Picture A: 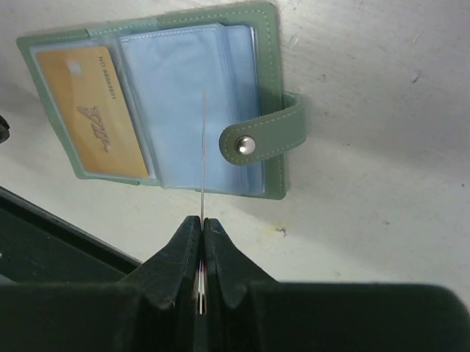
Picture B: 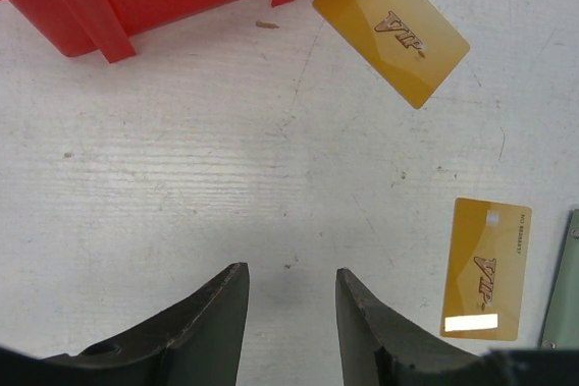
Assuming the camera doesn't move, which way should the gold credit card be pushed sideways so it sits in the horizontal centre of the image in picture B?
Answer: Left.
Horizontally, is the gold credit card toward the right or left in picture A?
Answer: Left.
